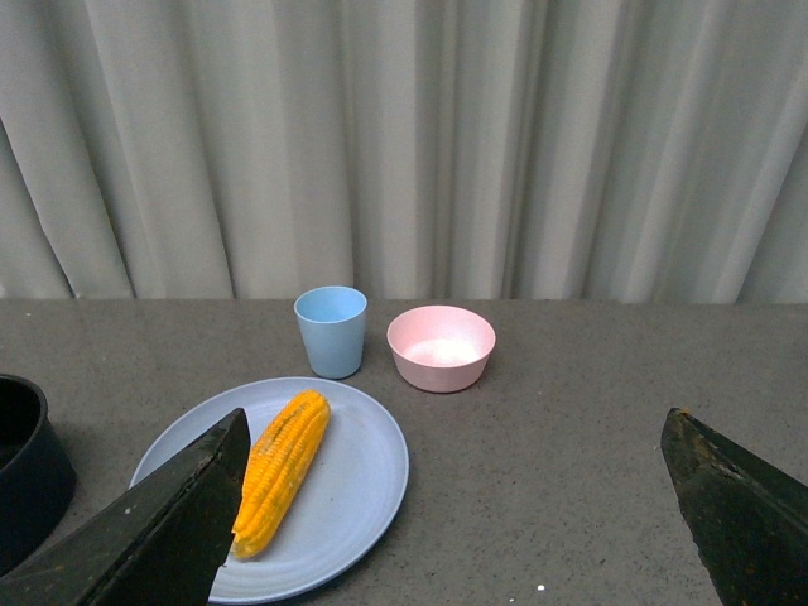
Operator: How much lateral travel brings the tool tip in line with the corn (mm)?
Robot: 105 left
Operator: Find the distance between the corn and the camera. Report lengths in mm. Digits only.
Robot: 396
